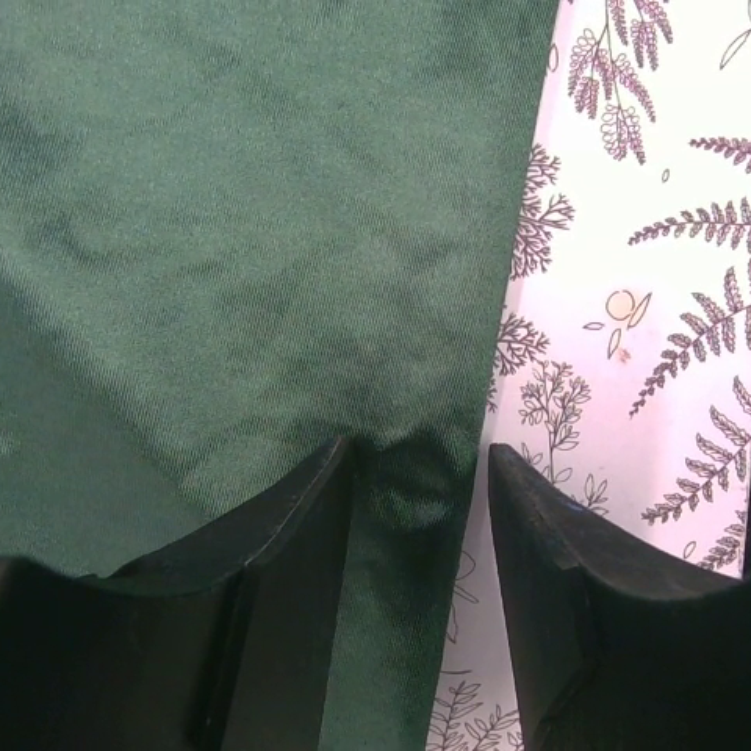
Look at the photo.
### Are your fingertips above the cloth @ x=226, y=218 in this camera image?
No

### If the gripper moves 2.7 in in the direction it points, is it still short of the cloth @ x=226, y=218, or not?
No

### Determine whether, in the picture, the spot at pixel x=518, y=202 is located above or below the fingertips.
Above

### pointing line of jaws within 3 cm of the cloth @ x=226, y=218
No

